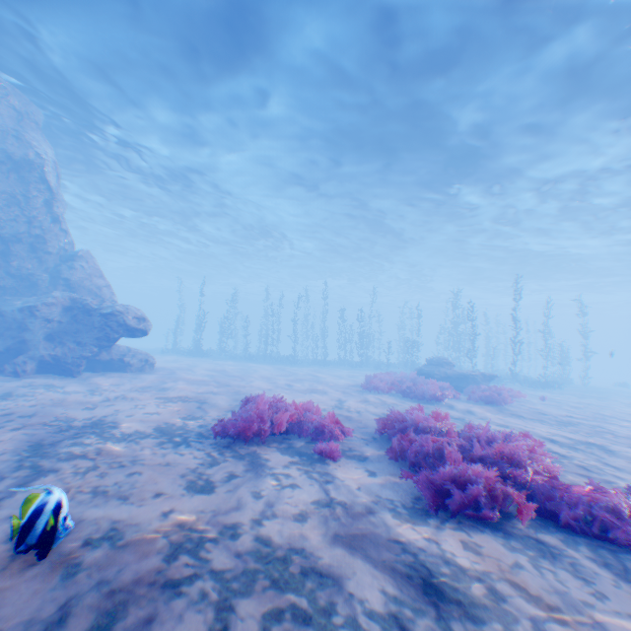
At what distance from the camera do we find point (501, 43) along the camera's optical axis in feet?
36.0

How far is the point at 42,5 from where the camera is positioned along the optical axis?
1083 centimetres

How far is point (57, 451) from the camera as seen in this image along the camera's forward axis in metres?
4.74

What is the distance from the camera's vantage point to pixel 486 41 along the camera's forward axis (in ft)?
35.9

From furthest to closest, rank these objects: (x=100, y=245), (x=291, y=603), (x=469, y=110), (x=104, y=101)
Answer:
1. (x=100, y=245)
2. (x=104, y=101)
3. (x=469, y=110)
4. (x=291, y=603)

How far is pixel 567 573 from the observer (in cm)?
281

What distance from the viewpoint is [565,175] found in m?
18.3

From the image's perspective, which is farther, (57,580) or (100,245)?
(100,245)

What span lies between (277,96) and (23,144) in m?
11.5

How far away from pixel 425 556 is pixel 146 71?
1812 centimetres

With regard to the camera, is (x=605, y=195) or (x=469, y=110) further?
(x=605, y=195)

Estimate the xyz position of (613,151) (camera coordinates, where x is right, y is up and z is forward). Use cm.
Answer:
(1512, 832, 1600)

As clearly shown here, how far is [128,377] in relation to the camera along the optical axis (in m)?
12.7

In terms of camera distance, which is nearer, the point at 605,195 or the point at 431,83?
the point at 431,83

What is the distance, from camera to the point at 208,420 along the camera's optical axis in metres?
7.03

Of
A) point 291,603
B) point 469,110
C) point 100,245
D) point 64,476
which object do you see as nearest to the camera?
point 291,603

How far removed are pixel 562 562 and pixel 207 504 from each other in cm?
358

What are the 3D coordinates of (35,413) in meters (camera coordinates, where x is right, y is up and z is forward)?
(-5.88, -2.06, 6.61)

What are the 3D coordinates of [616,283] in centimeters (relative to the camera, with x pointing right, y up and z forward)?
(3932, 418, 4119)

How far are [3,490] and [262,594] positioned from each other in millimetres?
3368

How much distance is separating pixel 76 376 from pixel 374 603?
13466 mm

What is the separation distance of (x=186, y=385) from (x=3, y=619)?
987 centimetres

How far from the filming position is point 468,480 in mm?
3971
